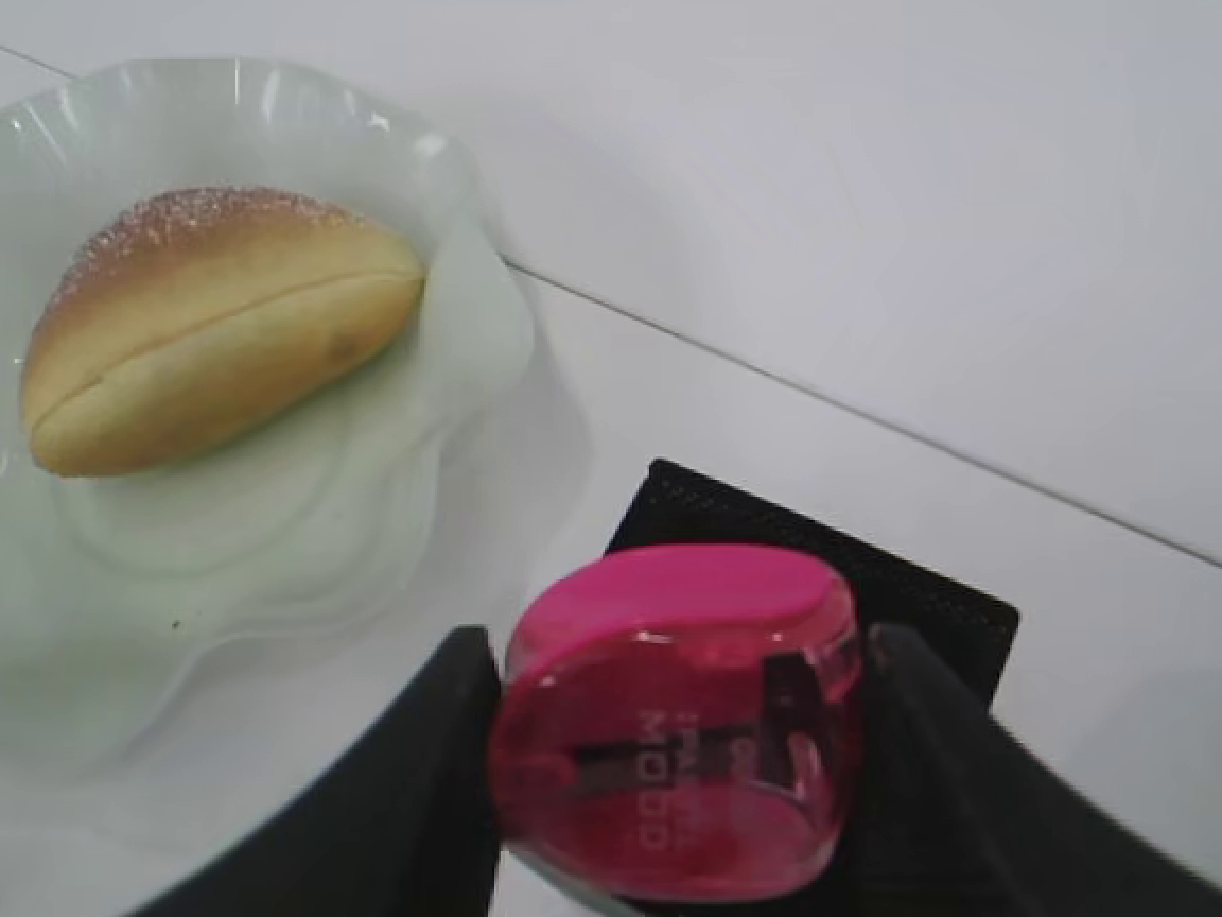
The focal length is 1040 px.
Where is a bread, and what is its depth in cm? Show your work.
Position in the image: (215, 319)
Edges: (138, 206), (264, 422)
Span in pixels = √((264 - 138)² + (422 - 206)²) = 250 px
Actual span ≈ 6.9 cm
Depth = focal length · actual span / span in pixels = 1040 · 6.9 / 250 = 28.7 cm
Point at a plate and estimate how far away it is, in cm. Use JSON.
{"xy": [435, 183], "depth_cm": 32.8}
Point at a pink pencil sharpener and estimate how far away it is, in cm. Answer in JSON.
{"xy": [682, 731], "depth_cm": 10.7}
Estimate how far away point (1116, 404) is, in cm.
31.8
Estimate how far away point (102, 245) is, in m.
0.292
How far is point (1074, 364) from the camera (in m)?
0.326
